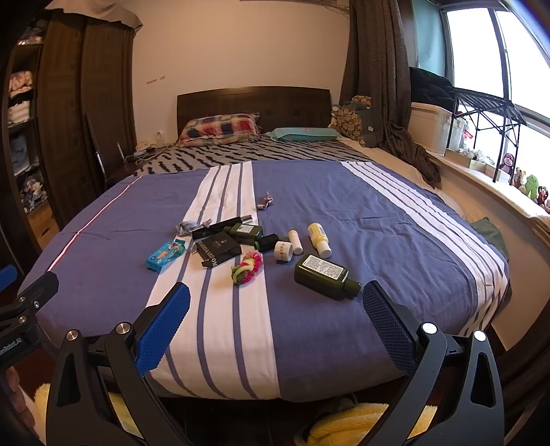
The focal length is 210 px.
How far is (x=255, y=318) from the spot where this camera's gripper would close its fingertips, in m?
0.179

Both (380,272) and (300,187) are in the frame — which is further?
(300,187)

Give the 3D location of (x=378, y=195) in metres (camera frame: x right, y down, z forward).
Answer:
(0.368, -0.108, 0.682)

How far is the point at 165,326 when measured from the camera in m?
0.079

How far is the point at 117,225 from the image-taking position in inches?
20.10

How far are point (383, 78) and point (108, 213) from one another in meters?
1.807

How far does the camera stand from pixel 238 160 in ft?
3.520

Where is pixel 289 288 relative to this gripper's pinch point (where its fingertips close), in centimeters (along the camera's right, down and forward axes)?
(2.2, 6.2, 19.6)

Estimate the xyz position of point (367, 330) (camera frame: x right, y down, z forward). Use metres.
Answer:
(0.138, 0.154, 0.265)

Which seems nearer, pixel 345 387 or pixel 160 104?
pixel 345 387

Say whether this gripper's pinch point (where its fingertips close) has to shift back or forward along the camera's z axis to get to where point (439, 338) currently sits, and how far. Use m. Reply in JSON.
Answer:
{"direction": "back", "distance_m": 0.076}

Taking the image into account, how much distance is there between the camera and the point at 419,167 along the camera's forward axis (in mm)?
1025

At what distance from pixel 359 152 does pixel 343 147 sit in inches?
5.92

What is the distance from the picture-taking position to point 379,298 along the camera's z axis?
91 mm

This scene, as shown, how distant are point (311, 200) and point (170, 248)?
406 millimetres

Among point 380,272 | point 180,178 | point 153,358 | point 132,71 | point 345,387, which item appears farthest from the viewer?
point 132,71

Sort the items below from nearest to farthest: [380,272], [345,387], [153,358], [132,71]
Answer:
[153,358] → [345,387] → [380,272] → [132,71]

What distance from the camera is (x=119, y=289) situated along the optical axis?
1.015 ft

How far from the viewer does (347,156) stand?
3.894 feet

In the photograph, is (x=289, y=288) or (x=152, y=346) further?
(x=289, y=288)

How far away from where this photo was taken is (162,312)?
7.9cm

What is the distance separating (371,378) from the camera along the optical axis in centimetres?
25.2

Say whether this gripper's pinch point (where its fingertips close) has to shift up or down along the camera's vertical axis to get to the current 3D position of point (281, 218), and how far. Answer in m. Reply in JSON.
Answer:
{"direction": "up", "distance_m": 0.056}

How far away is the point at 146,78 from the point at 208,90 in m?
0.733

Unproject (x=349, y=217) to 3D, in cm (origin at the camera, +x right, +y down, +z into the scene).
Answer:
(19.9, -2.3, 53.9)

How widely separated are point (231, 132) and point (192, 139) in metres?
0.319

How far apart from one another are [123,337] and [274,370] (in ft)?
0.818
